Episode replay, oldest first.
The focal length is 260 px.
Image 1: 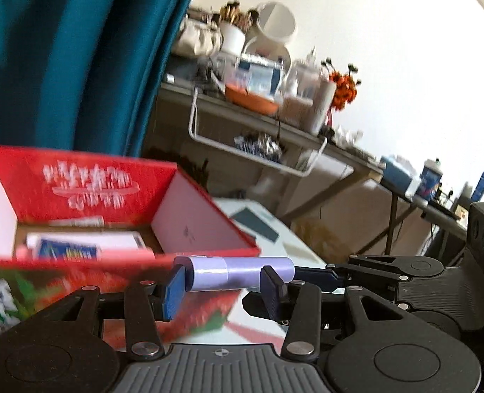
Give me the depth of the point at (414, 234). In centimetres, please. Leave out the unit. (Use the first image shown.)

154.3

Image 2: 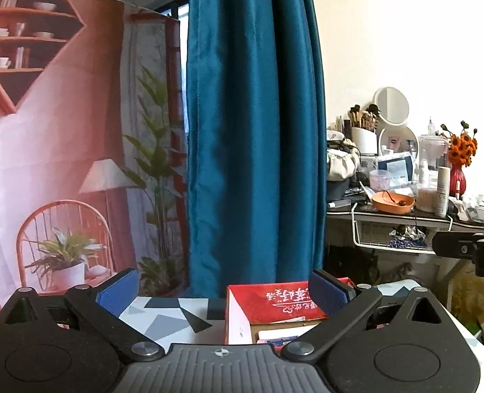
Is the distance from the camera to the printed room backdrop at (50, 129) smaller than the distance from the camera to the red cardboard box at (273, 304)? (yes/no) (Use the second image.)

no

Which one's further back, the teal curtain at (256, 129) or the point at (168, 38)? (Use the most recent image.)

point at (168, 38)

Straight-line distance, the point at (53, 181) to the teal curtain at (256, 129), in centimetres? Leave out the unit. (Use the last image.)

71.3

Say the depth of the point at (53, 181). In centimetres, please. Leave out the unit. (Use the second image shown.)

75.1

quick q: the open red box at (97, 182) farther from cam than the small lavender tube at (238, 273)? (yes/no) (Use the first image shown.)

yes

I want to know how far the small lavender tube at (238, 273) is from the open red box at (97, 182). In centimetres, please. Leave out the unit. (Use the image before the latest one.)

28.7

